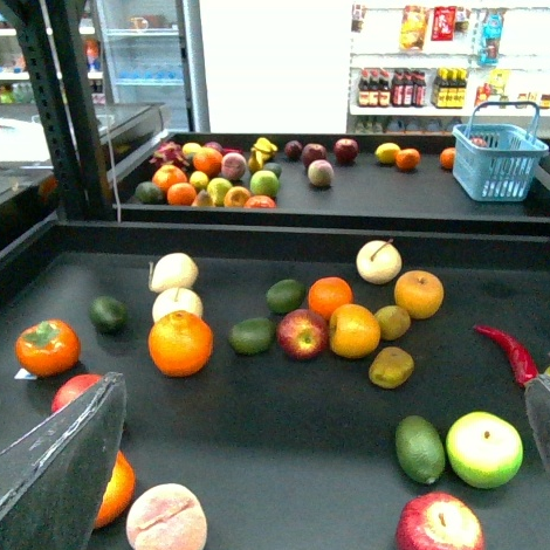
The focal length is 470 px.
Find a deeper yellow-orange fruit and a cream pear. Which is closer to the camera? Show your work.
Deeper yellow-orange fruit: at (355, 331), depth ≈ 74.8 cm
Cream pear: at (378, 261), depth ≈ 98.2 cm
Comparison: 74.8 < 98.2
Closer: deeper yellow-orange fruit
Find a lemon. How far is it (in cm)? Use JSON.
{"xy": [387, 153], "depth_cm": 184.0}
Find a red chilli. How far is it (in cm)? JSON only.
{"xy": [520, 358], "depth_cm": 74.6}
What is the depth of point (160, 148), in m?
1.714
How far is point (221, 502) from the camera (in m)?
0.548
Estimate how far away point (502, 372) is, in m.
0.744
